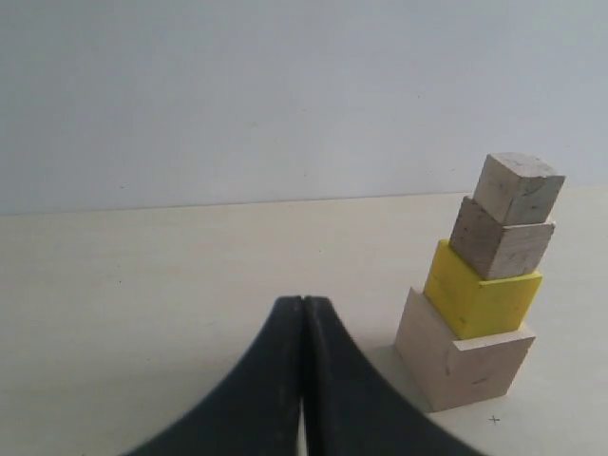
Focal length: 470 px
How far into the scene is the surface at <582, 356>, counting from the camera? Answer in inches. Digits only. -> 19.6
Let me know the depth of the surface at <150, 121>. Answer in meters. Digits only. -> 0.586
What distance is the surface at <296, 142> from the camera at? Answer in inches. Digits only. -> 25.8
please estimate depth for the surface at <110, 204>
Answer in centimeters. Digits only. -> 63.5
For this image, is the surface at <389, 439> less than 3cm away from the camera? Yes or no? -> No
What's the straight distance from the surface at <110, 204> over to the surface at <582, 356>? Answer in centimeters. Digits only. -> 59.3
